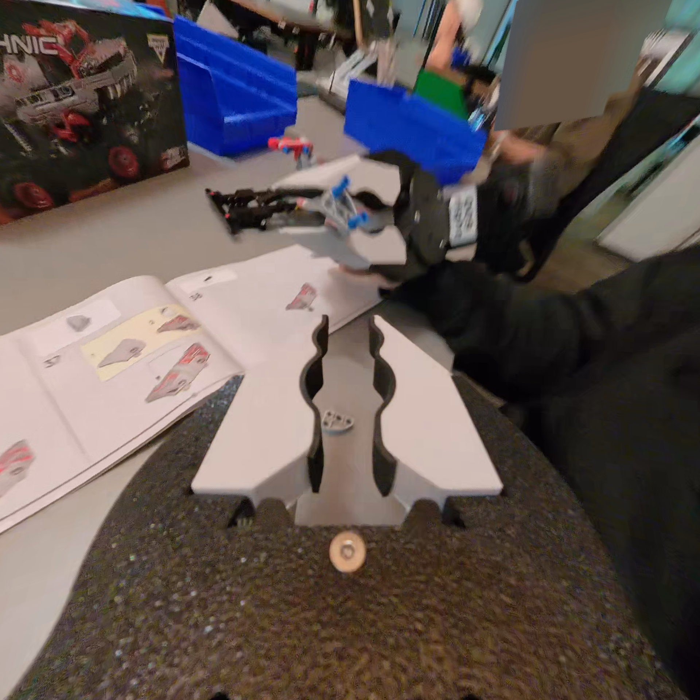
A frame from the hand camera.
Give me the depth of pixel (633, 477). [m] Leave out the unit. 0.199
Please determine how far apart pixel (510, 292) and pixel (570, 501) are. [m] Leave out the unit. 0.312
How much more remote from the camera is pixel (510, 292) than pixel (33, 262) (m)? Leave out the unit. 0.085
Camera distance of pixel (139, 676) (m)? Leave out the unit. 0.038
